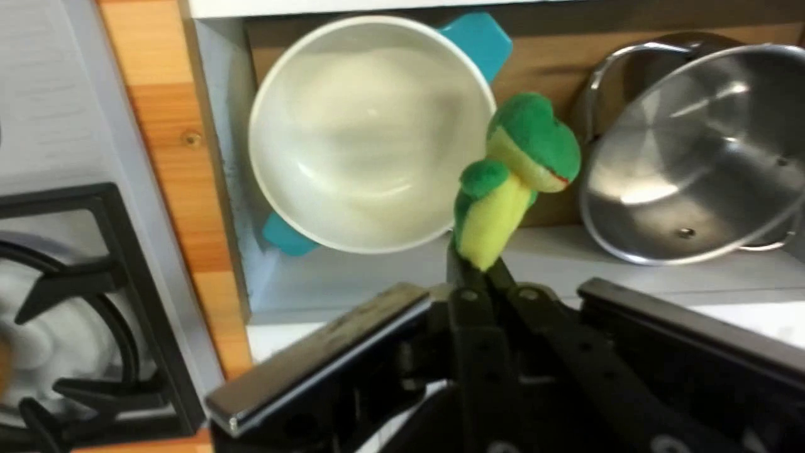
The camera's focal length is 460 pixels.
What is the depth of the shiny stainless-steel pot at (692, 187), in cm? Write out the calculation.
Actual size ≈ 12.2 cm
Edges: (692, 44), (692, 262)
Size in pixels = 262 - 44 = 218 px
Depth = focal length · actual size / size in pixels = 460 · 12.2 / 218 = 25.7 cm
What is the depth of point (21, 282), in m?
0.203
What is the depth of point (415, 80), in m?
0.248
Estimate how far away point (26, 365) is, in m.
0.235
